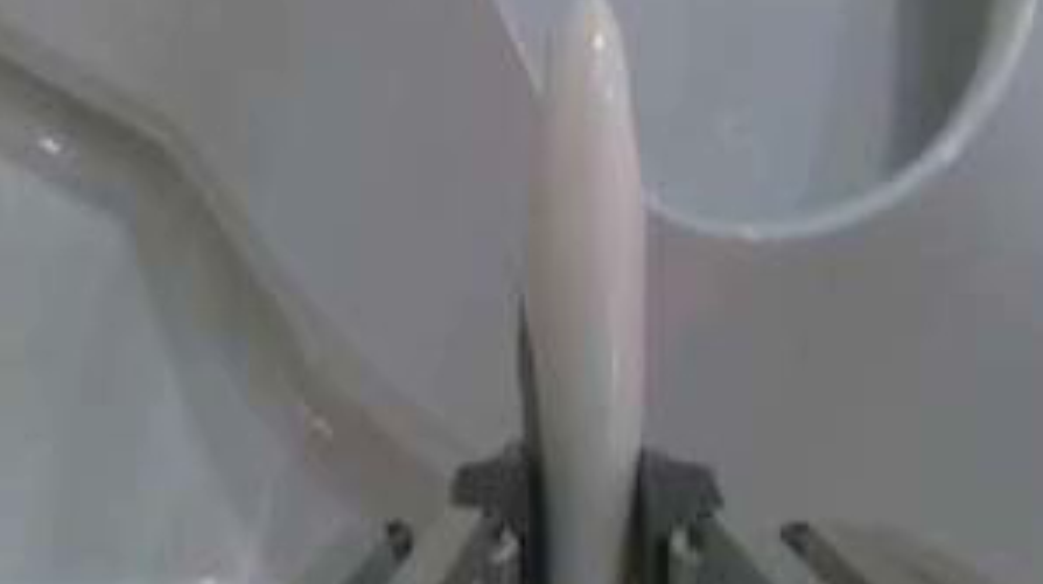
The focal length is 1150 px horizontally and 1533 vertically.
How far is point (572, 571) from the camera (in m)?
0.18
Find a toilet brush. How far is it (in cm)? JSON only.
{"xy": [586, 215], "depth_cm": 18.8}
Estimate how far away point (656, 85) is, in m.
0.38
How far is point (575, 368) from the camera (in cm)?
18.6
